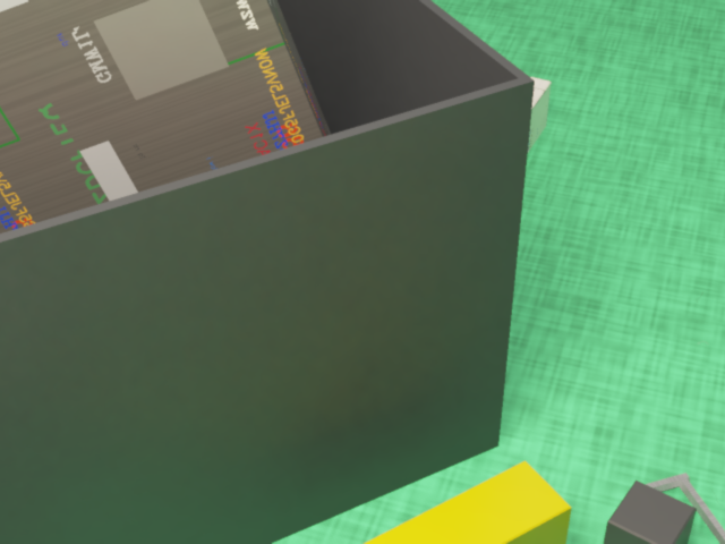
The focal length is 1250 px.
Measured in 3D, the distance from pixel (378, 382) to pixel (138, 135) is 6.4 in.
Between pixel (57, 375) and pixel (566, 477), the one more in the foreground is pixel (57, 375).
Seen from the camera, pixel (235, 212) lies at a depth of 18.8 in.
The estimated depth of pixel (97, 181) from the camera is 20.1 in.
The estimated depth of pixel (138, 135) from the camera is 19.6 in.
The camera sees pixel (323, 213) at a depth of 19.7 in.
